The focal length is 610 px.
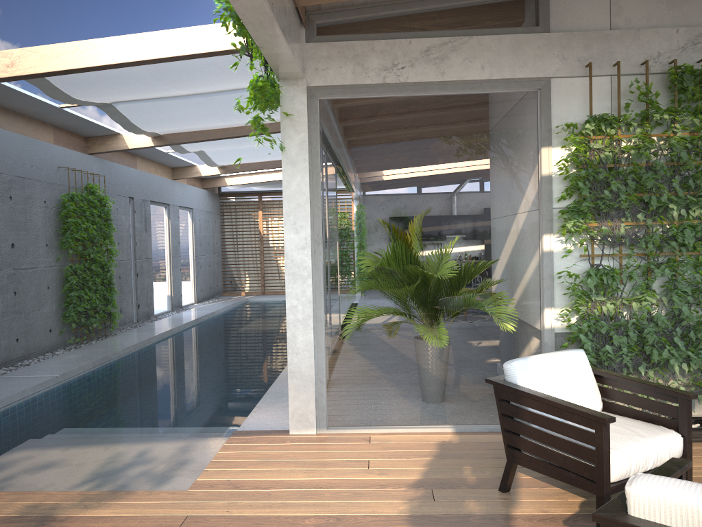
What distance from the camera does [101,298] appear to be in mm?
10052

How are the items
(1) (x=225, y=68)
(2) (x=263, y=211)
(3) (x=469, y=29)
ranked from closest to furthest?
(3) (x=469, y=29) < (1) (x=225, y=68) < (2) (x=263, y=211)

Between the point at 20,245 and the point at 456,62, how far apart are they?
21.2 feet

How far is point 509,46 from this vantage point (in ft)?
14.8

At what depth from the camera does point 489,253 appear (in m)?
4.62

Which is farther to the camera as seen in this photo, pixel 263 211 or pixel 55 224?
pixel 263 211

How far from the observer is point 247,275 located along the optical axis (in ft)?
61.3

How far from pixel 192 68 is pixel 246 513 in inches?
200

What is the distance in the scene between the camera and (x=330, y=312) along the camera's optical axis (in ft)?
15.4

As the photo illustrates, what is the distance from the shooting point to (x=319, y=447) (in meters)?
4.37

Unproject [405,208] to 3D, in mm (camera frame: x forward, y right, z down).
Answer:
(4642, 416, -421)

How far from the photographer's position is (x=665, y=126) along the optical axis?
4.51 metres

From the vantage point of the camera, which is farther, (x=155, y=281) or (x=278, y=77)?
(x=155, y=281)

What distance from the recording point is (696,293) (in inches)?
172

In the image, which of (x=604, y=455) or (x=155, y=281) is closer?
(x=604, y=455)

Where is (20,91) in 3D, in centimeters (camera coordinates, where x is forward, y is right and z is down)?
(740, -403, -209)

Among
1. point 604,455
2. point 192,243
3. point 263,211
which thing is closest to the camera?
point 604,455

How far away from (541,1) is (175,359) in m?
6.43

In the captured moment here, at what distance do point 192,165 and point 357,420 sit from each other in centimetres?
1094

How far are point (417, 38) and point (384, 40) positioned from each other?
0.25 meters

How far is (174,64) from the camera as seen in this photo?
664cm

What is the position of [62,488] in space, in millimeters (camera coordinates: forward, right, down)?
(3753, -1780, 1386)

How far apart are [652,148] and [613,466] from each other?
2.39 metres
